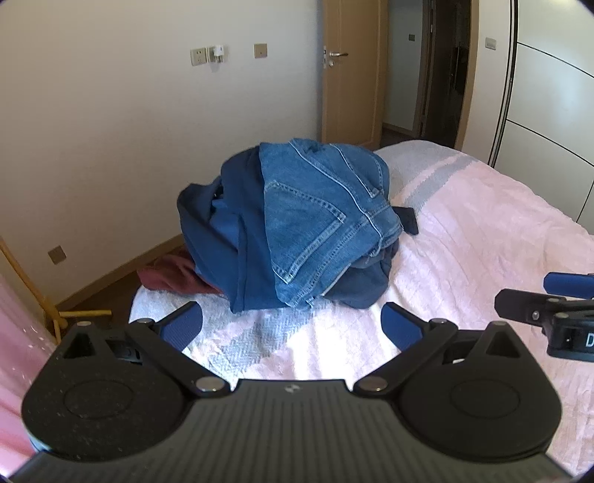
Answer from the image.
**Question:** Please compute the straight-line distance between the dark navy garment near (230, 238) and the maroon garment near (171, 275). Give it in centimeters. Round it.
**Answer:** ~16cm

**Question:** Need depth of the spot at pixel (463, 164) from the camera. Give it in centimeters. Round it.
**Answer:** Depth: 100cm.

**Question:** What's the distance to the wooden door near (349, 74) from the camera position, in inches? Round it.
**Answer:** The camera is 60in from the wooden door near (349, 74).

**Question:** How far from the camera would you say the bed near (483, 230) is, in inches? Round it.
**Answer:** 28in, roughly.

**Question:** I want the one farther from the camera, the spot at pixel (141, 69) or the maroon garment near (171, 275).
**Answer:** The farther one is the spot at pixel (141, 69).

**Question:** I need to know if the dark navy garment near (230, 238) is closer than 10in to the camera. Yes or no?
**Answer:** no

